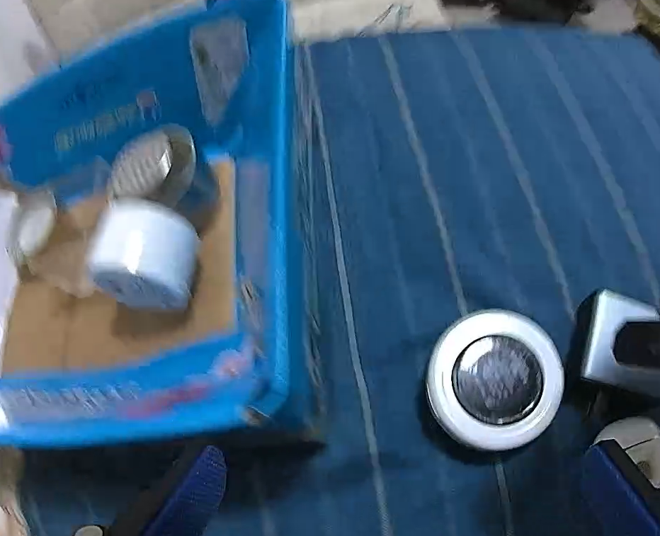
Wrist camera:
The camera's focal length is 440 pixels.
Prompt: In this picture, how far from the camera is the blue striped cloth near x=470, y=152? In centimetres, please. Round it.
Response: About 29 centimetres.

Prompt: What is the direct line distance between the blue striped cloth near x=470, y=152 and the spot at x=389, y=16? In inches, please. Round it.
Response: About 27 inches.

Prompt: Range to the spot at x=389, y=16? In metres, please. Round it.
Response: About 0.81 metres.

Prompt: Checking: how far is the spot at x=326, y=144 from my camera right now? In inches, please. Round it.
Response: About 12 inches.

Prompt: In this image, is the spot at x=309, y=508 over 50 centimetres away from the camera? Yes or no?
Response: No.

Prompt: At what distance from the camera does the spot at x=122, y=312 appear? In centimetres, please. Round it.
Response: About 28 centimetres.

